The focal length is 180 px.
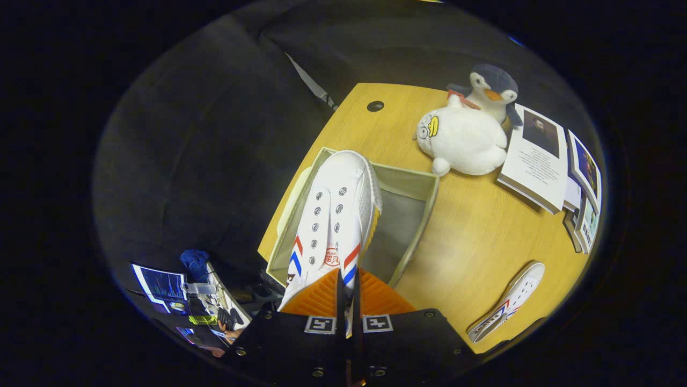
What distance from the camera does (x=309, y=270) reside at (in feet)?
0.453

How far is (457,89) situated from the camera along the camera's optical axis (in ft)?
0.871

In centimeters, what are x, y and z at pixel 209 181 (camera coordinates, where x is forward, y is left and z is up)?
(66.2, 68.0, 10.7)

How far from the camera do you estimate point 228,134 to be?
2.109 ft

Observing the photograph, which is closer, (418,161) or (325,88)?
(418,161)

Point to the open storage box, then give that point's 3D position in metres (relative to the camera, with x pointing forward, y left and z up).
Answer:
(413, 215), at (0.355, -0.138, -0.036)

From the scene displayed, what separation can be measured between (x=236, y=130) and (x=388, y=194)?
30.69 inches

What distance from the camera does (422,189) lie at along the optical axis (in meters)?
0.270

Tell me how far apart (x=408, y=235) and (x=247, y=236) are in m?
1.004

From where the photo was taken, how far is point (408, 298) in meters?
0.306

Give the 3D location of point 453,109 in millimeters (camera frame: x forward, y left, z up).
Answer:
(261, -210, 209)

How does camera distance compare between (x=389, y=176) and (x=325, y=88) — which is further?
(x=325, y=88)

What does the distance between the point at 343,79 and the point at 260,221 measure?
103.0cm

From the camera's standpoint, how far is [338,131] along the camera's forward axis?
53.7 centimetres

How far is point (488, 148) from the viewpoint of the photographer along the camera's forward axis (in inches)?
9.22

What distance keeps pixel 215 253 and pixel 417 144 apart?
3.994 ft

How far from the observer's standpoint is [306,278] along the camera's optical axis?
0.443ft

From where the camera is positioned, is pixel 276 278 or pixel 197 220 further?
pixel 197 220
